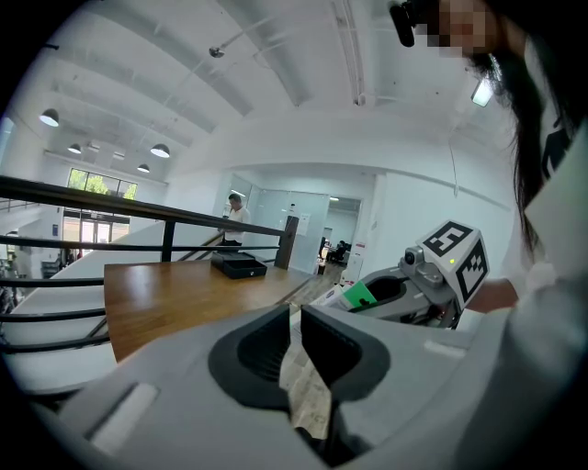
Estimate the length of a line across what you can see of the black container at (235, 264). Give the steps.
Physical size: about 31.5 cm
Opposite edges: (213, 265), (265, 265)
Size in pixels = 265 - 213 = 52 px
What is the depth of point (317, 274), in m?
3.936
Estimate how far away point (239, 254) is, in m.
0.888
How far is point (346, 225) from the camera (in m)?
4.578
